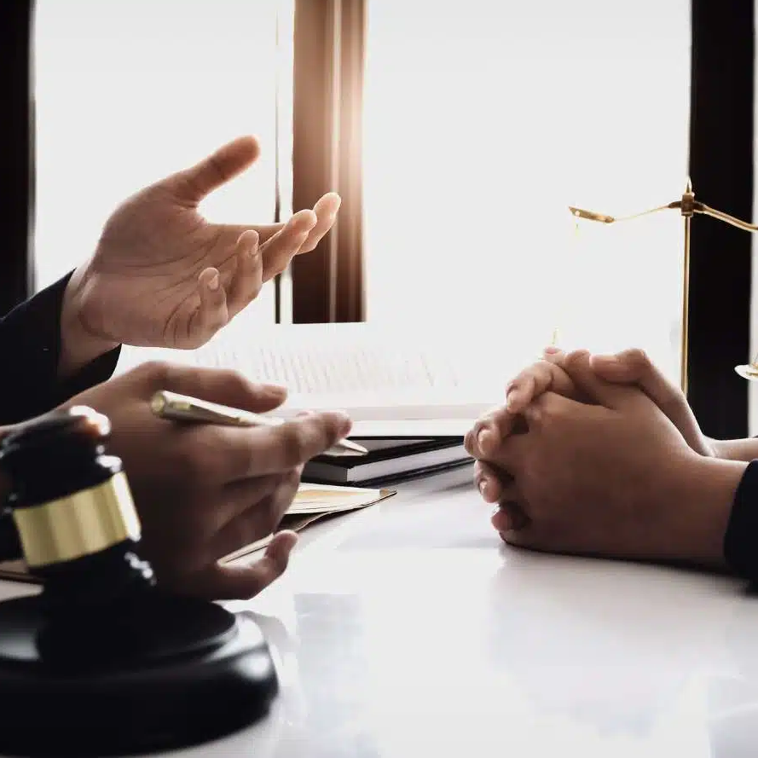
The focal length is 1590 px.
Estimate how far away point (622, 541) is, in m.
0.99
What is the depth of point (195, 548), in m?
0.82
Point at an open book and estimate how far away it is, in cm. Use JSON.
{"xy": [369, 373], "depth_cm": 144.7}
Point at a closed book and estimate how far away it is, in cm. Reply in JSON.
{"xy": [388, 460], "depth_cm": 125.7}
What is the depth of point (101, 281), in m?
1.29
